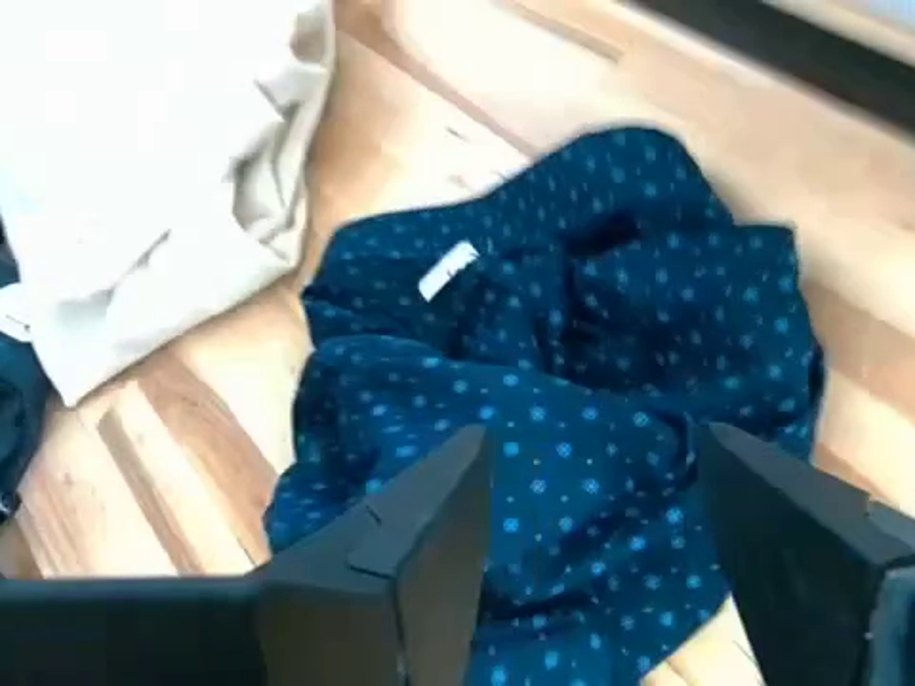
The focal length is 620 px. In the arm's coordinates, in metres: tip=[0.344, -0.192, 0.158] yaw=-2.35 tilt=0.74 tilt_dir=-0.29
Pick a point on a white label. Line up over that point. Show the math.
White label: at (460, 256)
Spot straight below the gripper: (723, 489)
Gap right in the image ≈ -0.105 m
Gap up in the image ≈ 0.105 m
Image right, in the arm's axes = (cos(yaw), sin(yaw)) = (cos(-2.35), sin(-2.35)) = (-0.703, -0.711)
Image up, in the arm's axes = (-sin(yaw), cos(yaw)) = (0.711, -0.703)
Move = gap right × image right + gap up × image up = -0.105 × (-0.703, -0.711) + 0.105 × (0.711, -0.703) = (0.148, 0.001) m
New position = tip + move = (0.344, -0.192) + (0.148, 0.001) = (0.492, -0.191) m
Length of the move = √(0.148² + 0.001²) = 0.148 m
Lined up to begin with (within 0.02 m)? 0.148 ≥ 0.02, so no
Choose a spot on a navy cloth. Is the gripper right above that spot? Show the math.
Navy cloth: at (616, 332)
Spot straight below the gripper: (723, 489)
Gap right in the image ≈ -0.034 m
Gap up in the image ≈ 0.061 m
Image right, in the arm's axes = (cos(yaw), sin(yaw)) = (cos(-2.35), sin(-2.35)) = (-0.703, -0.711)
Image up, in the arm's axes = (-sin(yaw), cos(yaw)) = (0.711, -0.703)
Move = gap right × image right + gap up × image up = -0.034 × (-0.703, -0.711) + 0.061 × (0.711, -0.703) = (0.067, -0.019) m
New position = tip + move = (0.344, -0.192) + (0.067, -0.019) = (0.411, -0.211) m
Length of the move = √(0.067² + (-0.019)²) = 0.070 m
Lined up (within 0.02 m)? 0.070 ≥ 0.02, so no
